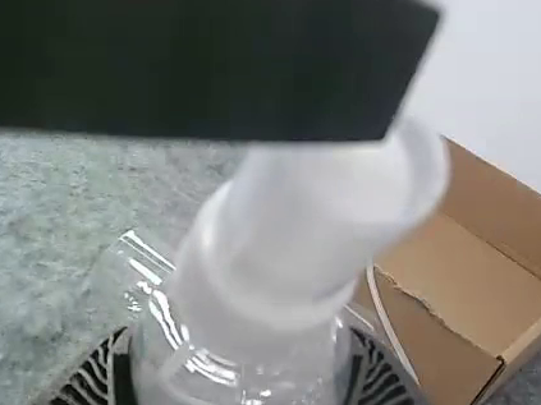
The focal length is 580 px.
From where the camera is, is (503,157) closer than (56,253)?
No

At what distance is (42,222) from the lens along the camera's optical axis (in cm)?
31.1

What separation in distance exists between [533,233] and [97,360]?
322 mm

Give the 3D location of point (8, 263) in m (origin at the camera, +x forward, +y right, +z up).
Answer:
(0.282, -0.129, -0.030)

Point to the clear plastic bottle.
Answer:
[227, 394]

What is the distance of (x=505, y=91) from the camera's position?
0.462 metres

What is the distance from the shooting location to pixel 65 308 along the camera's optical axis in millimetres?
268

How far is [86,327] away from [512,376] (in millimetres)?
216

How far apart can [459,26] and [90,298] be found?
1.187 feet

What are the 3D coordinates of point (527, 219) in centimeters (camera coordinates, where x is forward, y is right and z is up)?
(36.5, 16.2, -1.1)

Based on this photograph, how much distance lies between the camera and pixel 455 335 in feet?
0.800

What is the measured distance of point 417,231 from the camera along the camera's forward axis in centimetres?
38.2

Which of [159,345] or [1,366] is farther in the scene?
[1,366]

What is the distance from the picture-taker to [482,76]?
1.546 feet

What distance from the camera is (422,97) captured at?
1.686 feet

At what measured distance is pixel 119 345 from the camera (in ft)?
0.382

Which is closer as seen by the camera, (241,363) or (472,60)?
(241,363)
